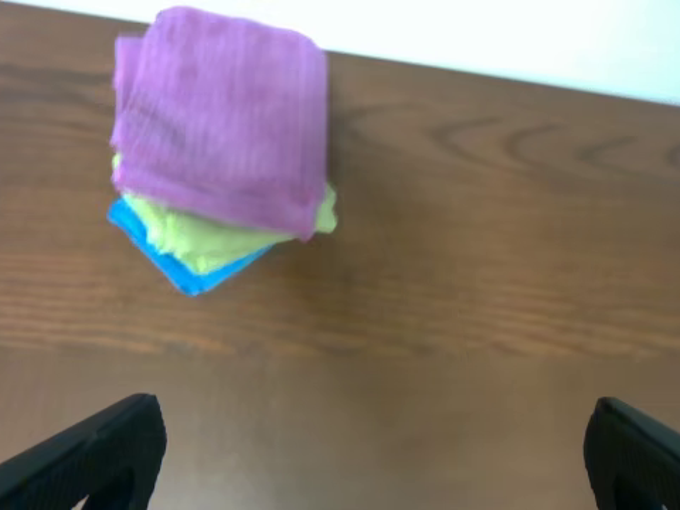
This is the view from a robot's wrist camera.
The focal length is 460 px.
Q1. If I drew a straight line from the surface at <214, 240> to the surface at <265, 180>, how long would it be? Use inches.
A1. Approximately 2.6 inches.

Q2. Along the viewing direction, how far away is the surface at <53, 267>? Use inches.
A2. I'd say 15.9 inches.

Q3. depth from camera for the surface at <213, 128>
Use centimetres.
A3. Depth: 33.1 centimetres.

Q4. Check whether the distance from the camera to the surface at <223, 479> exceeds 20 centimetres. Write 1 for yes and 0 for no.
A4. 1

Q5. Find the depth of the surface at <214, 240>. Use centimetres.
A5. The surface at <214, 240> sits about 36.4 centimetres away.

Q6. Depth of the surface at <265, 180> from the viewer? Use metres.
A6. About 0.337 metres from the camera.

